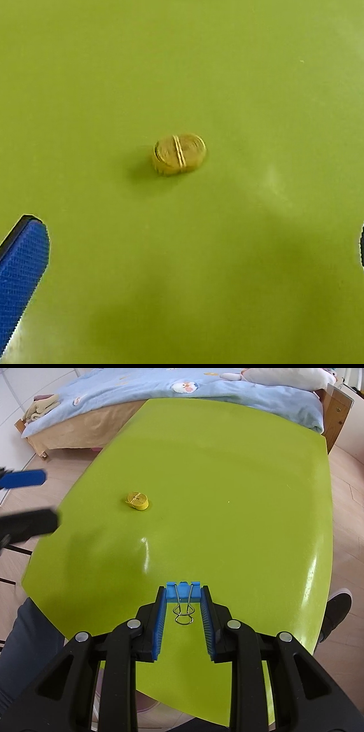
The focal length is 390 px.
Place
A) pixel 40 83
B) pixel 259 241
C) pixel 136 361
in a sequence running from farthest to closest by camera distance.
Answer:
pixel 40 83
pixel 259 241
pixel 136 361

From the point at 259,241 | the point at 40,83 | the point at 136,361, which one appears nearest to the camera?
the point at 136,361

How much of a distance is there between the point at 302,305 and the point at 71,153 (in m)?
0.162

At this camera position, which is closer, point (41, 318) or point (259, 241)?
point (41, 318)

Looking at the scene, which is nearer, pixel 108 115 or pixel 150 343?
pixel 150 343

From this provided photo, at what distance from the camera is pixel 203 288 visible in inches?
8.34

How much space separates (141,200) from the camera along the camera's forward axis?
0.225m

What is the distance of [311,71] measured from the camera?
26.1cm

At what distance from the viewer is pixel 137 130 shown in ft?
0.781

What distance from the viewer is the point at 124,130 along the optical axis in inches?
9.34

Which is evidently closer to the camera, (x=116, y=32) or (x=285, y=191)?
(x=285, y=191)

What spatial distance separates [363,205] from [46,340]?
206mm

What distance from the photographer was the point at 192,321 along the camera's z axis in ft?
0.675

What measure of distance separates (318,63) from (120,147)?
0.155 metres

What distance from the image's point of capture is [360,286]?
0.216 m

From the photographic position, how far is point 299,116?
249 millimetres

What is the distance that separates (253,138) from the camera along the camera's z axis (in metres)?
0.242

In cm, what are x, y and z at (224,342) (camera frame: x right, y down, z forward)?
(2.2, 8.9, 20.3)

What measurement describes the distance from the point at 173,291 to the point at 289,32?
20.2 cm

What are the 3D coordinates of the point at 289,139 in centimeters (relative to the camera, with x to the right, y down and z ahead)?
(6.9, -2.7, 24.3)

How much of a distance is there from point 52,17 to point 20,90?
0.065 metres

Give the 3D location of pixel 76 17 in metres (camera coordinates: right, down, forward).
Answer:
(-0.079, -0.117, 0.261)

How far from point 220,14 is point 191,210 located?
0.149m
